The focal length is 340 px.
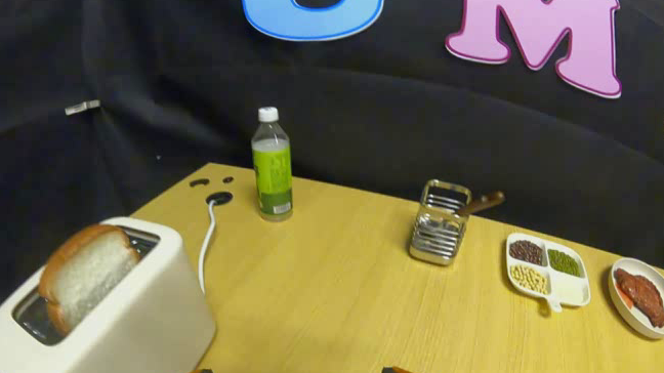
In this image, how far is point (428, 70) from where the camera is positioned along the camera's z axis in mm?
579

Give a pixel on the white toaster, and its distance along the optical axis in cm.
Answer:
(120, 333), 18.0 cm

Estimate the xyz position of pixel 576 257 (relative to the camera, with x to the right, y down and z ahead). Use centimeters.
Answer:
(43.9, 11.7, 47.1)

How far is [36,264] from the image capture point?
583 mm

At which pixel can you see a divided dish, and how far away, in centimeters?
(548, 270), 43.9 centimeters

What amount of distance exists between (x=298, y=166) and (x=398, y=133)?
0.24 meters

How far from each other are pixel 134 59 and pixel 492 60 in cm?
83.4

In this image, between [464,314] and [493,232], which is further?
[493,232]

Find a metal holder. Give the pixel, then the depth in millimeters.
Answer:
(439,222), 469 millimeters

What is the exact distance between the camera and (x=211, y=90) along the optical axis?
739 millimetres

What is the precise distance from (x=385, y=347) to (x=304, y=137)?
1.729 ft

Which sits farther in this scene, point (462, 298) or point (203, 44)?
point (203, 44)

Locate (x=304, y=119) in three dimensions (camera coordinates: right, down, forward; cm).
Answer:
(-5.5, -16.7, 70.9)

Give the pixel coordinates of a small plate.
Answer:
[647, 297]

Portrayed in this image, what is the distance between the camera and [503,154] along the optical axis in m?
0.60

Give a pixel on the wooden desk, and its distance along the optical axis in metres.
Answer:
(335, 292), 0.422 metres

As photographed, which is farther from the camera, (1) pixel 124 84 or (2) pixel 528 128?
(1) pixel 124 84

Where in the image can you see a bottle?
(273, 165)

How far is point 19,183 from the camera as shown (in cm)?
54.3

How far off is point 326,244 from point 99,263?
1.211 ft

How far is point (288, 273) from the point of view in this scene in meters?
0.46

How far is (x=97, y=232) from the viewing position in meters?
0.20

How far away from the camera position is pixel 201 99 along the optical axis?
0.76 metres
